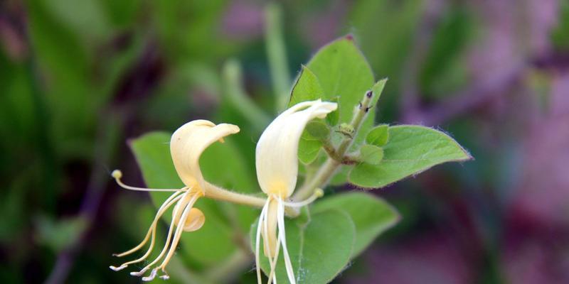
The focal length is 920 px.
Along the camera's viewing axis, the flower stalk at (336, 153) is 0.174 m out.
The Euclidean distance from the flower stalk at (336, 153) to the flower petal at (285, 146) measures 0.020 m.
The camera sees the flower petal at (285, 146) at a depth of 0.157 m.
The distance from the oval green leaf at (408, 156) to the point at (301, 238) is 0.029 m.
